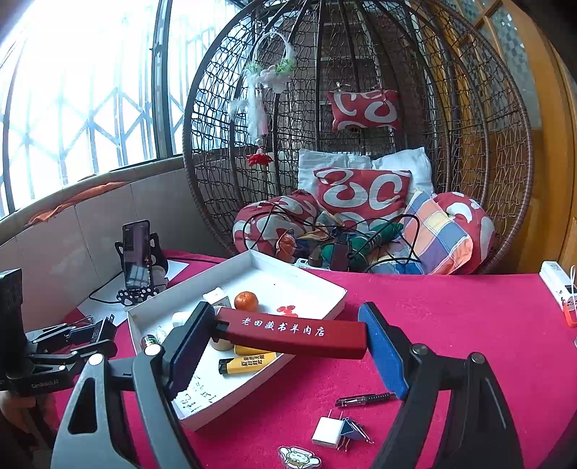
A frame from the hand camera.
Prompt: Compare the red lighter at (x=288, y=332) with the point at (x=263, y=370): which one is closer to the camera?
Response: That's the red lighter at (x=288, y=332).

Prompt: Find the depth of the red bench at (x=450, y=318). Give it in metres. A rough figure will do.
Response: 0.27 m from the camera.

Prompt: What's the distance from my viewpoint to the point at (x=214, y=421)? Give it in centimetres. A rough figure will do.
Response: Depth: 19 cm.

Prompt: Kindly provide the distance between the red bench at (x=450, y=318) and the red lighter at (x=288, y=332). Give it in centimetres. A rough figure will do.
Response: roughly 33 cm

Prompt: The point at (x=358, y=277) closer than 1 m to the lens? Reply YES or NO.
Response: YES

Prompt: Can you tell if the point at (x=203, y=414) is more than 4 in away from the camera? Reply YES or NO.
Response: YES

